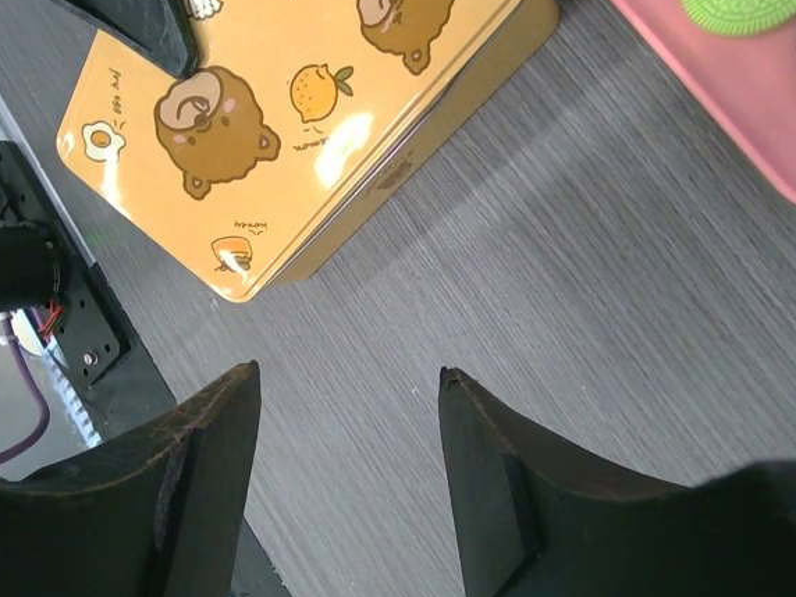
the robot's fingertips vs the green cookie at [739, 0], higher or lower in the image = Lower
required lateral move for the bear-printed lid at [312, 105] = Left
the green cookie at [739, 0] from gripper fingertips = 18.7 cm
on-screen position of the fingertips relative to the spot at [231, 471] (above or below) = Above
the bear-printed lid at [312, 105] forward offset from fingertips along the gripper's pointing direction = 11.2 cm
